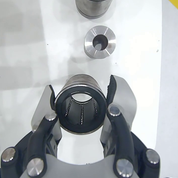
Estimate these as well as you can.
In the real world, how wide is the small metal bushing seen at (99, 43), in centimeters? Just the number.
3.7
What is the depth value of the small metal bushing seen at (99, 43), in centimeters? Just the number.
14.3
